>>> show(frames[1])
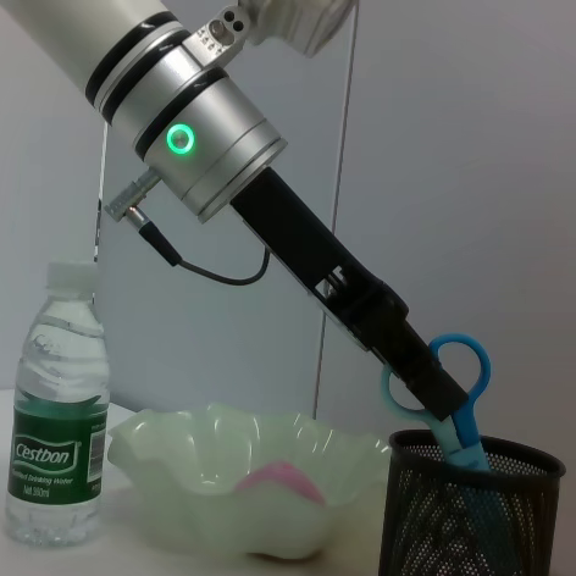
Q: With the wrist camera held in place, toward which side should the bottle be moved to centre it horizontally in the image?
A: right
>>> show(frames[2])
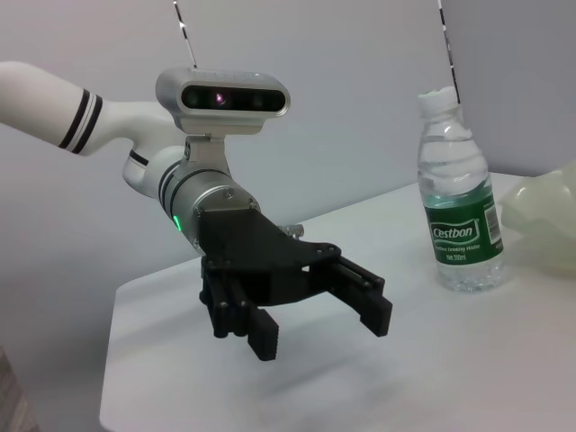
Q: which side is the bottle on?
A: right
